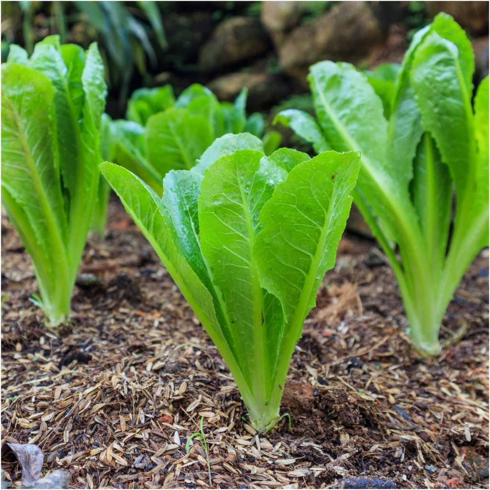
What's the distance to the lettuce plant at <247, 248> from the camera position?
It's 461 mm away.
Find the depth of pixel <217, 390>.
It's about 531 mm away.
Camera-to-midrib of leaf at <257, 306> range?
About 477 mm from the camera.
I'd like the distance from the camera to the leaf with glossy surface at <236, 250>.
About 462 mm from the camera.
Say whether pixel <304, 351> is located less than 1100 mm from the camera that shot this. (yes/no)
yes
